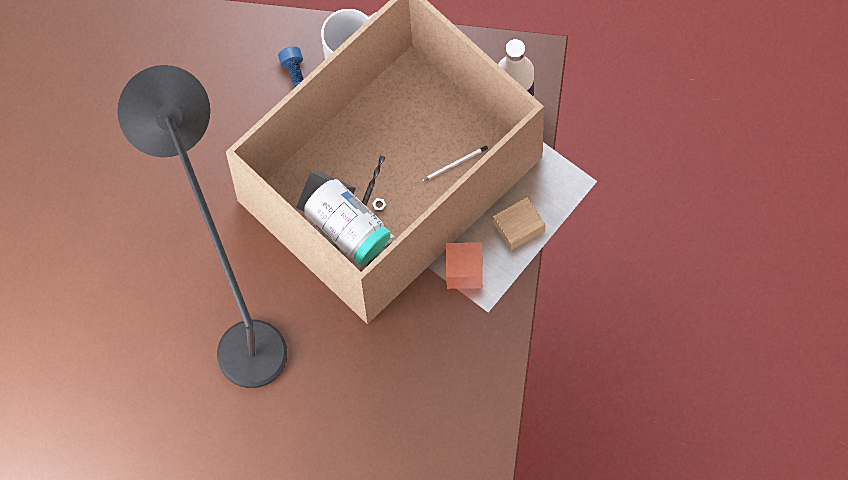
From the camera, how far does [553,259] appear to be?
18.615 feet

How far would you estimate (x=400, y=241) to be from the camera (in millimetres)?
4725

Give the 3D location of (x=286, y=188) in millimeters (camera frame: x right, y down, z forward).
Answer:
(-223, -84, 4991)

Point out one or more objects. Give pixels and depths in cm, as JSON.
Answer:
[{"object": "jar", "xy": [347, 221], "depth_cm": 473.3}, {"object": "pencil", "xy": [456, 163], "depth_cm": 499.1}]

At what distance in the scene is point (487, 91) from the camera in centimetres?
493.6

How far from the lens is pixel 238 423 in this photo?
4.863 metres

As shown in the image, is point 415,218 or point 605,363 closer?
point 415,218

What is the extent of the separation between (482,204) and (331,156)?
26.9 cm

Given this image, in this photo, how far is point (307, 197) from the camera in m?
4.828

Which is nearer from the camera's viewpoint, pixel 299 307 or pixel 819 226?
pixel 299 307

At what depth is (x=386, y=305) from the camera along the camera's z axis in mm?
4919

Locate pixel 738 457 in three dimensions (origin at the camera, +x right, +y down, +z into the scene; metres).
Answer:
(0.566, 0.391, 5.537)

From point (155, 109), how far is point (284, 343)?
1.614 ft

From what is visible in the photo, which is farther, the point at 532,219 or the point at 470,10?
the point at 470,10

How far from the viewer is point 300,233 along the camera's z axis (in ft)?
15.747

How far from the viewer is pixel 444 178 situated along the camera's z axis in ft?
16.370

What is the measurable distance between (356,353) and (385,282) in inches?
5.72

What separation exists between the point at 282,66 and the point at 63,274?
497mm
